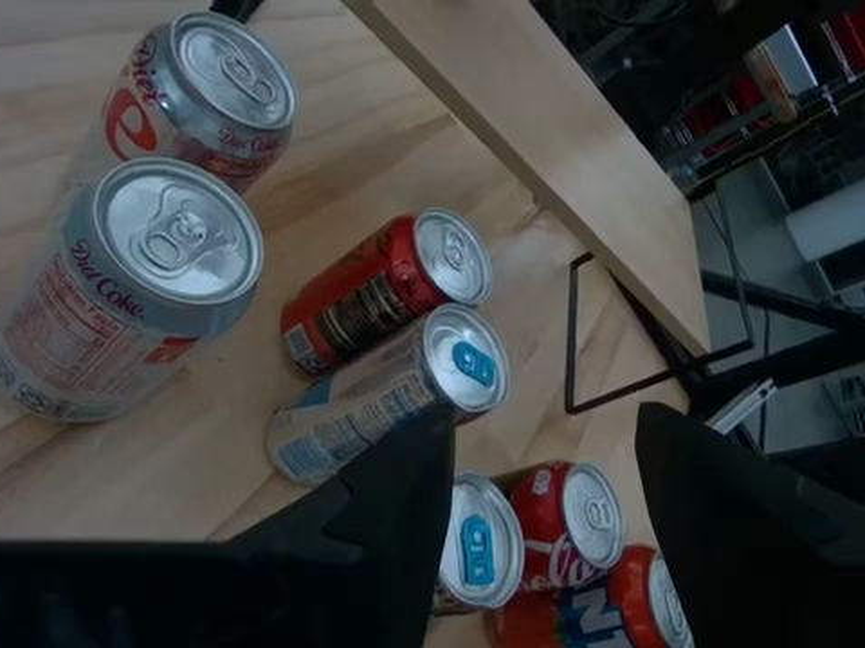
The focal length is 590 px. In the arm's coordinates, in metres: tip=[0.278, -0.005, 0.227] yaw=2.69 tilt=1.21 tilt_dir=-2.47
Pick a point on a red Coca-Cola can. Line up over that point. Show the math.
Red Coca-Cola can: pixel (566, 503)
Where the gripper would land: (75, 612)
Error right in the picture: about 0.158 m
Error up in the picture: about 0.058 m
Picture right, in the arm's axes = (cos(yaw), sin(yaw)) = (cos(2.69), sin(2.69)) = (-0.900, 0.436)
Picture up, in the arm's axes = (-sin(yaw), cos(yaw)) = (-0.436, -0.900)
Move = error right * picture right + error up * picture up = 0.158 * (-0.900, 0.436) + 0.058 * (-0.436, -0.900) = (-0.167, 0.017) m
Target = tip + move = (0.278, -0.005) + (-0.167, 0.017) = (0.111, 0.012) m
Length of the move = sqrt((-0.167)^2 + 0.017^2) = 0.168 m
Lined up already (within 0.02 m)? 0.168 >= 0.02, so no
